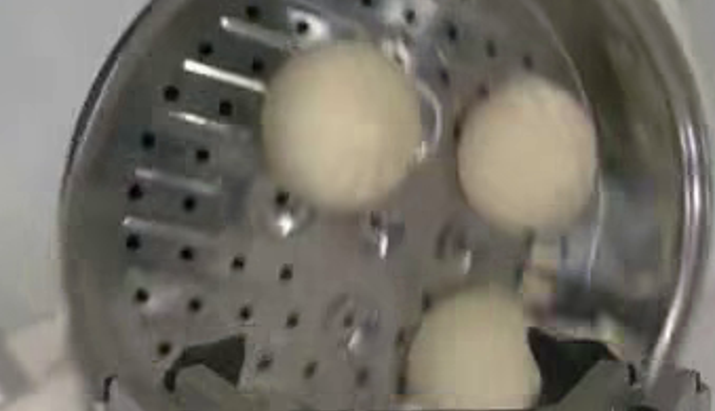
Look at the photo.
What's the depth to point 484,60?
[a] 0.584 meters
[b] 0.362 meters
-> b
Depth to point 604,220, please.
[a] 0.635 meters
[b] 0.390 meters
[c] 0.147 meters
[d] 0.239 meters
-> b
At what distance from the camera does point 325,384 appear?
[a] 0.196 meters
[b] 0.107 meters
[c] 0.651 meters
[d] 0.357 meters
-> d
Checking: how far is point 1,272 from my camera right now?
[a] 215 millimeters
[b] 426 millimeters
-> b
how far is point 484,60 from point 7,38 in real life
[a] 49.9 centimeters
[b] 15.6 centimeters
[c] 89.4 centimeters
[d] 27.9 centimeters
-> d
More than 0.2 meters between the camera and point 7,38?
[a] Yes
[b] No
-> a
